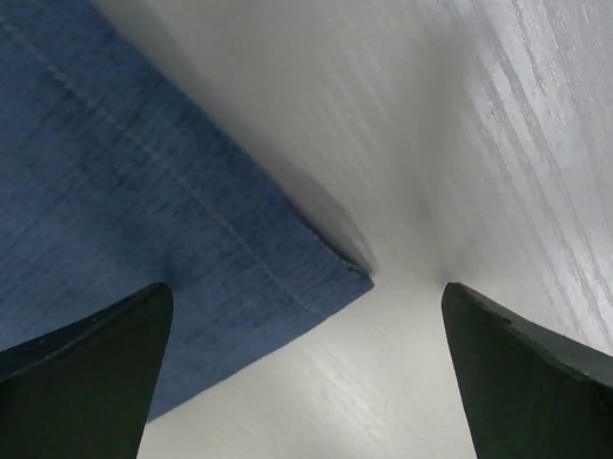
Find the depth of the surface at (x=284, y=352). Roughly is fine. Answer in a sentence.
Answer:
The depth is 16 centimetres.
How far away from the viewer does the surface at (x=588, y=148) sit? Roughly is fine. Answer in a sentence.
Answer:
The camera is 12 centimetres from the surface at (x=588, y=148).
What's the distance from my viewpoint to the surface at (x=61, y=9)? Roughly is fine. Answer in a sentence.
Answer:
The surface at (x=61, y=9) sits about 10 centimetres away.
